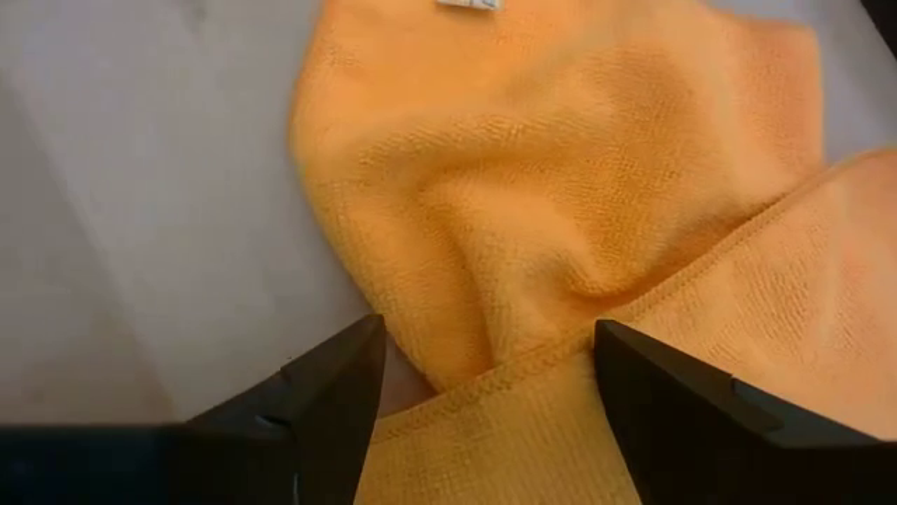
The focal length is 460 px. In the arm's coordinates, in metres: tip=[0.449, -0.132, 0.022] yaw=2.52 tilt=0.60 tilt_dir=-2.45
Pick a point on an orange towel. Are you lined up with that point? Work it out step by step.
Orange towel: at (477, 337)
Going straight down, the gripper lands at: (484, 332)
Error right in the image ≈ 0.000 m
Error up in the image ≈ -0.001 m
Image right, in the arm's axes = (cos(yaw), sin(yaw)) = (cos(2.52), sin(2.52)) = (-0.813, 0.582)
Image up, in the arm's axes = (-sin(yaw), cos(yaw)) = (-0.582, -0.813)
Move = error right × image right + error up × image up = 0.000 × (-0.813, 0.582) + (-0.001) × (-0.582, -0.813) = (0.001, 0.001) m
New position = tip + move = (0.449, -0.132) + (0.001, 0.001) = (0.450, -0.131) m
Length of the move = √(0.001² + 0.001²) = 0.001 m
Lined up (within 0.02 m)? 0.001 < 0.02, so yes
